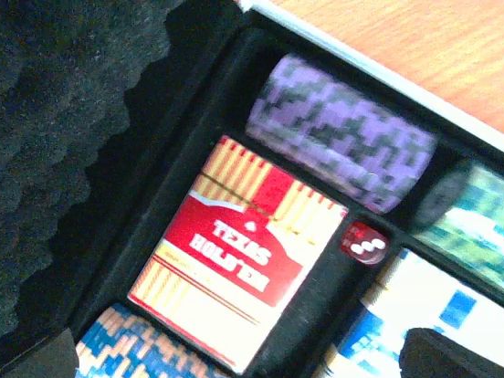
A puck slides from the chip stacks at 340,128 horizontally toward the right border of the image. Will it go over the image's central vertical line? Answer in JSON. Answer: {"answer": "no"}
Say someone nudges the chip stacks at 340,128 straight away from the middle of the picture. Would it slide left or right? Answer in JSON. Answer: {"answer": "right"}
